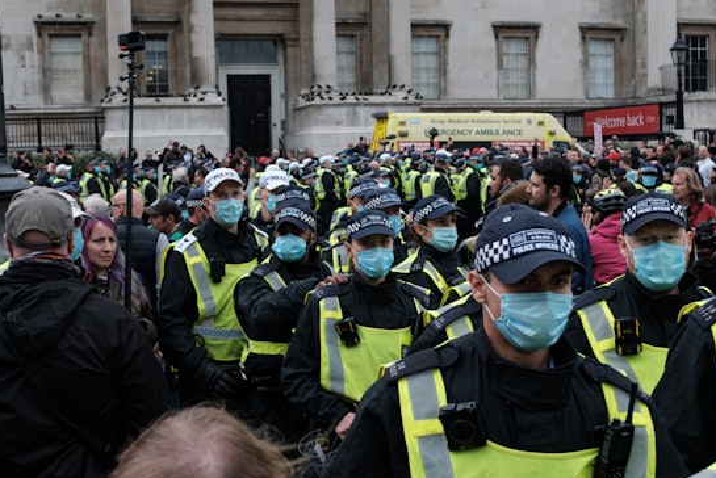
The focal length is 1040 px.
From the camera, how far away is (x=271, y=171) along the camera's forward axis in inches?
569

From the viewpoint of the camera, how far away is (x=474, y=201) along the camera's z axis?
689 inches

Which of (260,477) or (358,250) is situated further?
(358,250)

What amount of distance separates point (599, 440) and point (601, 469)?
88mm

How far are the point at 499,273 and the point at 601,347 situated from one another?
1.66 meters

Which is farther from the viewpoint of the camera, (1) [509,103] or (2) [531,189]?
(1) [509,103]

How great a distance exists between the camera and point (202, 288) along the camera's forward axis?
7040mm

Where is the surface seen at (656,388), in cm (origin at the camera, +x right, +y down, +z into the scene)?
(120, 60, 418)

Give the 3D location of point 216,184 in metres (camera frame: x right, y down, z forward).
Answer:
(-1.01, -0.39, 7.50)

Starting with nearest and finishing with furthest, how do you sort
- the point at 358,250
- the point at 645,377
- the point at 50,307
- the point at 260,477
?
1. the point at 260,477
2. the point at 50,307
3. the point at 645,377
4. the point at 358,250

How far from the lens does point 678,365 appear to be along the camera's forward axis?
401cm

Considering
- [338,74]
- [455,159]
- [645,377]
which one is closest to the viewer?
[645,377]

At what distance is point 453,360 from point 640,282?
82.6 inches

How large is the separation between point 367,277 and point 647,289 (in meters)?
1.52

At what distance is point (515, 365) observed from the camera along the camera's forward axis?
127 inches

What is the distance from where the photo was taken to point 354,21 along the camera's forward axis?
126 feet

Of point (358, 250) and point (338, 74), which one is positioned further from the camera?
point (338, 74)

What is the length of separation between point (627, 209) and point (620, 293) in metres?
0.44

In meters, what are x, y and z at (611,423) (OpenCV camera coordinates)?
(0.76, 0.56, 3.13)

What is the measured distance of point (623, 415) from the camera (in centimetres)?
319

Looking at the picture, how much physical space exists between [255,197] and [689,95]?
30.3 meters

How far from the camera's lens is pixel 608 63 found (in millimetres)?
41738

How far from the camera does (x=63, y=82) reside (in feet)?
119
